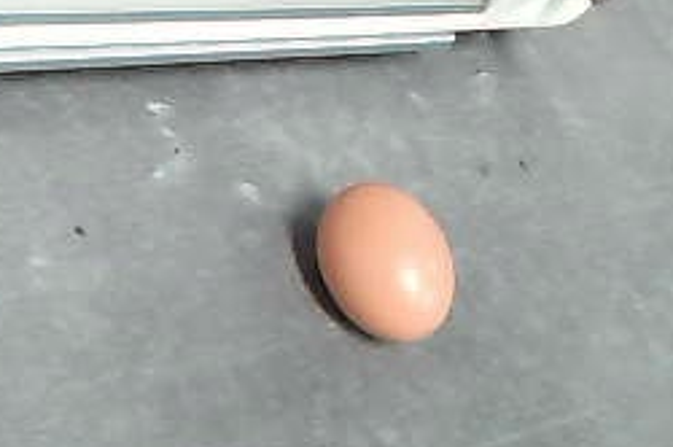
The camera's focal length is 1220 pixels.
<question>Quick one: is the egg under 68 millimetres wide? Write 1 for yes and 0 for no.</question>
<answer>1</answer>
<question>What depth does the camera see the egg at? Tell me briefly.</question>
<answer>Close to 414 millimetres.</answer>
